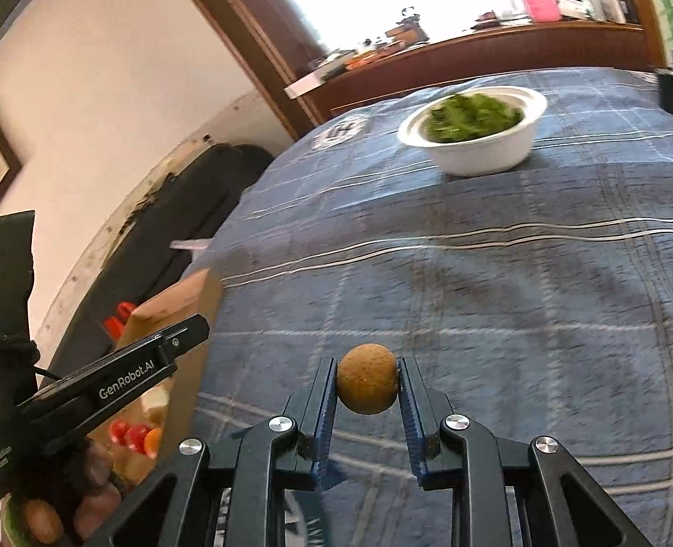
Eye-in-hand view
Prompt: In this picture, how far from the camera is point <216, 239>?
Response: 49.4 centimeters.

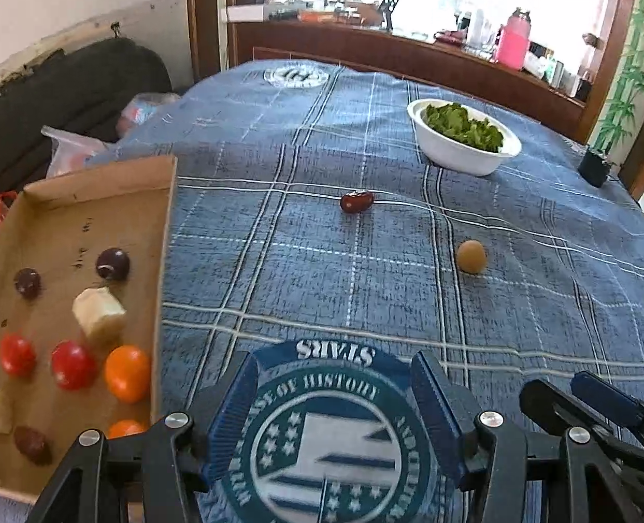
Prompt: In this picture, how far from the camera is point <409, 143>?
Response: 39.3 centimeters.

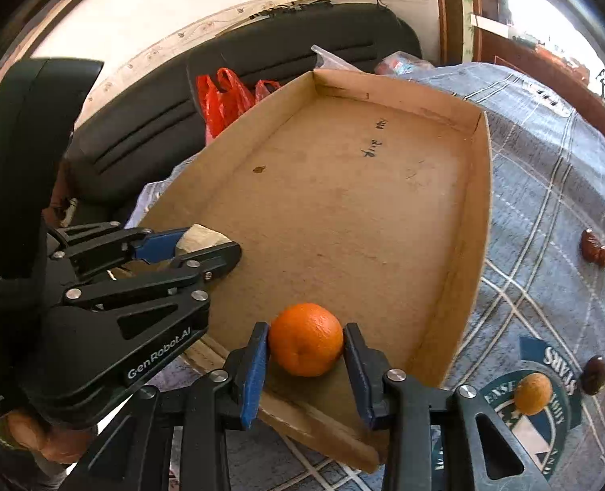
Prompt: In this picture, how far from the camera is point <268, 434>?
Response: 10.2 centimeters.

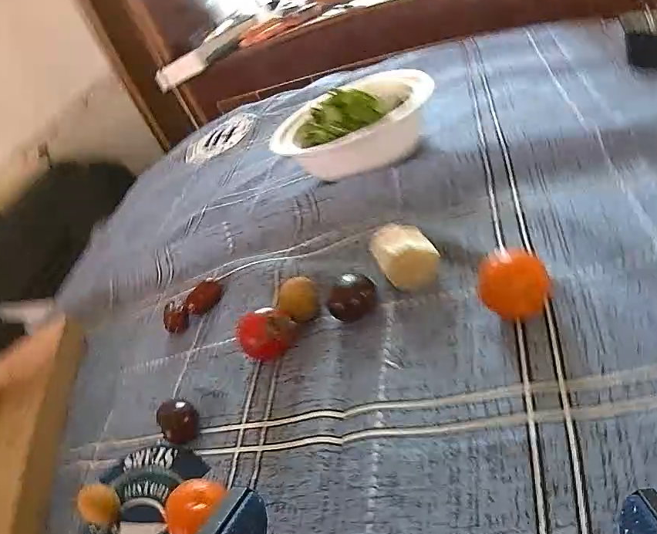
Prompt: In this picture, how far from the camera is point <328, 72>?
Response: 96.2 centimeters.

